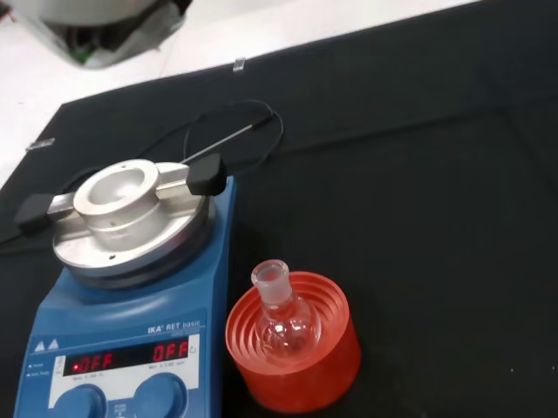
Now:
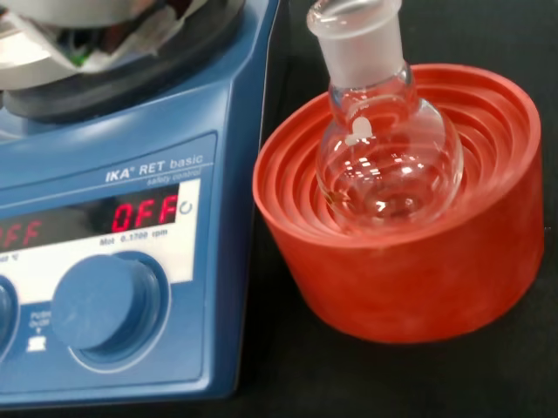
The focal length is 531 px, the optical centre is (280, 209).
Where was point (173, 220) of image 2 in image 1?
[186, 356]
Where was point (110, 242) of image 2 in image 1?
[154, 367]
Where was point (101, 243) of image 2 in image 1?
[149, 368]
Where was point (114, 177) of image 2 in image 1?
[152, 330]
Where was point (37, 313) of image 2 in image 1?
[118, 405]
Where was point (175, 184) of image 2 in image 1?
[186, 336]
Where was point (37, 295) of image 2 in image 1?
[116, 396]
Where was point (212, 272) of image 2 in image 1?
[207, 383]
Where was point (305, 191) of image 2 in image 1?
[250, 338]
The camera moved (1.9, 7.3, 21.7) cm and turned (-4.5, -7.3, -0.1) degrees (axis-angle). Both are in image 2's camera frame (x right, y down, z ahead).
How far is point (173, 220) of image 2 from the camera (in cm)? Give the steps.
Match in image 1: (186, 356)
Lens distortion: small
Without the rotation = (186, 356) rotated by (4.5, 7.3, 0.1) degrees = (255, 310)
Shift in y = 310 − 220 = 90 px
Pixels from centre = 310 − 209 = 101 px
Depth = (focal length × move down − pixels from centre × move ahead) / shift = (531 × 7.3 − 101 × 21.7) / 90 = (3876.3 − 2191.7) / 90 = 1684.6 / 90 = 18.7 cm
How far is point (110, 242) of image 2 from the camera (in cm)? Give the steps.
Match in image 1: (154, 367)
Lens distortion: small
Without the rotation = (154, 367) rotated by (4.5, 7.3, 0.1) degrees = (225, 320)
Shift in x = 225 − 110 = 115 px
Pixels from centre = 225 − 280 = -55 px
Depth = (focal length × move right − pixels from centre × move ahead) / shift = (531 × 1.9 − (-55) × 21.7) / 115 = (1008.9 − (-1193.5)) / 115 = 2202.4 / 115 = 19.2 cm
